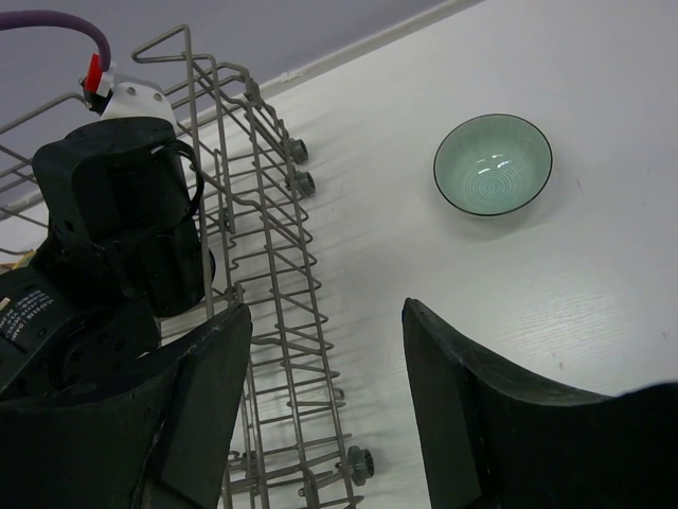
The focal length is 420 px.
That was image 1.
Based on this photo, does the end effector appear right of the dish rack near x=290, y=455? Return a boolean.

True

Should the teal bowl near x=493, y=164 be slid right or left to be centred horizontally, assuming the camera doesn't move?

Left

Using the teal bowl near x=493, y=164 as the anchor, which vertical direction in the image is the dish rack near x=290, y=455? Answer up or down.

Down

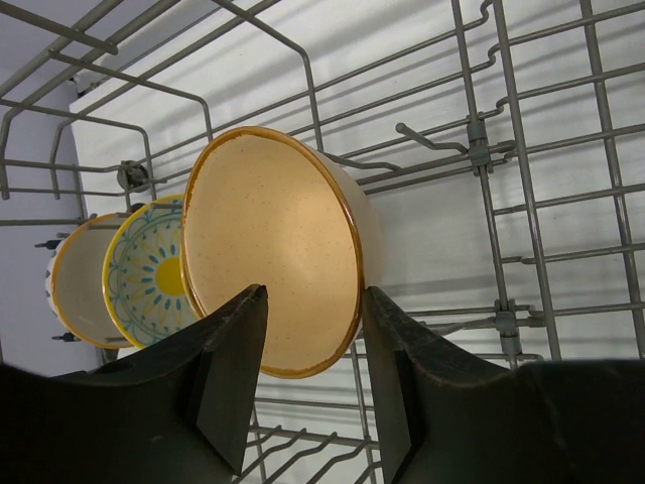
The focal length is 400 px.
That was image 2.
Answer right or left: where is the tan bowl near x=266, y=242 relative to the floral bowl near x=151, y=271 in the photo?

Right

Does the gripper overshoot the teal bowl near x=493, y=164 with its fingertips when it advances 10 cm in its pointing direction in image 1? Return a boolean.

False

